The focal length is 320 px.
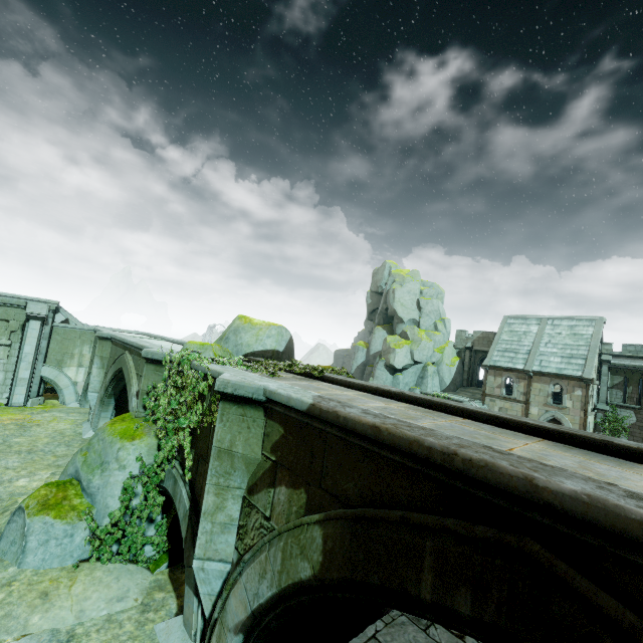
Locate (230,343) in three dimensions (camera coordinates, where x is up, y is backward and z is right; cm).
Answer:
(-90, -1337, -378)

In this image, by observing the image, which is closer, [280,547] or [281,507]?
[280,547]

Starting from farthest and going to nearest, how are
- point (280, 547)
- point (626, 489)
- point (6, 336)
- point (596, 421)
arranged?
1. point (596, 421)
2. point (6, 336)
3. point (280, 547)
4. point (626, 489)

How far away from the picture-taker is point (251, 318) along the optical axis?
13969 mm

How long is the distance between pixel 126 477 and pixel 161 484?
82 centimetres

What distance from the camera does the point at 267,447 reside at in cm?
526

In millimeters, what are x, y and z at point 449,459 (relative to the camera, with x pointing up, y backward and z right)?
(-1272, -2961, 1180)

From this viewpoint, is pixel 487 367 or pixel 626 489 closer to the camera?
pixel 626 489

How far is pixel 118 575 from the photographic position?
280 inches

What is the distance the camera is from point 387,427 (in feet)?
11.6

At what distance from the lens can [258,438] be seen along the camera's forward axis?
5.45 m

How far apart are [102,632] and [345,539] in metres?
5.90

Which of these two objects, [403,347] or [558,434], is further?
[403,347]

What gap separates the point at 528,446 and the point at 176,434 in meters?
7.27

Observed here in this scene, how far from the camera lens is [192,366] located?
7742mm

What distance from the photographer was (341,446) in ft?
13.5

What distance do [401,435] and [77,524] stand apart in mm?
8274

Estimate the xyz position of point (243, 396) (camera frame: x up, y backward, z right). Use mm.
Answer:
(-1270, -5453, -1321)

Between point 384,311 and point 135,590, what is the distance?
41.1 meters

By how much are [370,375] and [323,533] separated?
39.5m

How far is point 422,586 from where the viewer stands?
2.96 metres

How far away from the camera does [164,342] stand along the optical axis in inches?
761

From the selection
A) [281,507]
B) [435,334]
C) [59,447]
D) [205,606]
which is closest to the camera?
[281,507]
